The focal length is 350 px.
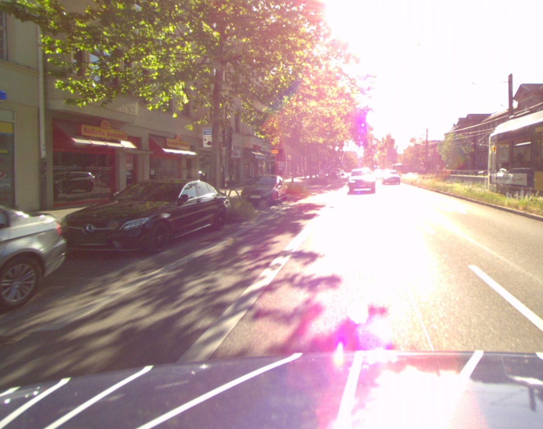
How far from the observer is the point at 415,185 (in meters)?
26.3

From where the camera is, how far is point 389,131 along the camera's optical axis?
211 ft

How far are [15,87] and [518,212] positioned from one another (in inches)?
654

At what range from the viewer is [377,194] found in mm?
20552

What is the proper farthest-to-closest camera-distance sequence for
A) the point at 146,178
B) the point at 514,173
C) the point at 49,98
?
the point at 146,178 → the point at 49,98 → the point at 514,173

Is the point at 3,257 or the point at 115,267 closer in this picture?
the point at 3,257

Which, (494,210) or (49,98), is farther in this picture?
(49,98)

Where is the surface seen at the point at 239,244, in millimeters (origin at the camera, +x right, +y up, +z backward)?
(-610, -687, -9072)

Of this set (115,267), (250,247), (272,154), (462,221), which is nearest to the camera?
(115,267)

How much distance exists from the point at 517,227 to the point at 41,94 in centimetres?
1612

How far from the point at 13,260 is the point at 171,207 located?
3.54 meters

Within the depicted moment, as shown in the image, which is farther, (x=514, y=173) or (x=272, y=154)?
(x=272, y=154)

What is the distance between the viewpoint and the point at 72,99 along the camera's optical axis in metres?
14.7

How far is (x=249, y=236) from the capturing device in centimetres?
1008

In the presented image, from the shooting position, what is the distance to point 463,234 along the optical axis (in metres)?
7.52

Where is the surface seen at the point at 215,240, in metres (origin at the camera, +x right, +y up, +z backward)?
(-1.27, -0.64, -10.06)

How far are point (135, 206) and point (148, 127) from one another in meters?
12.9

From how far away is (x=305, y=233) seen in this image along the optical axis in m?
9.92

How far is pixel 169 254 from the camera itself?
8.55 meters

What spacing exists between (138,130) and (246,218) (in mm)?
10025

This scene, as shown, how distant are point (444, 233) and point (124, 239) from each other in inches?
264

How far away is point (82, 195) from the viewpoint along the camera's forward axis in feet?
66.0

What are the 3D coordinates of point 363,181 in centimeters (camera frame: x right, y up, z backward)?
(674, 234, -2441)
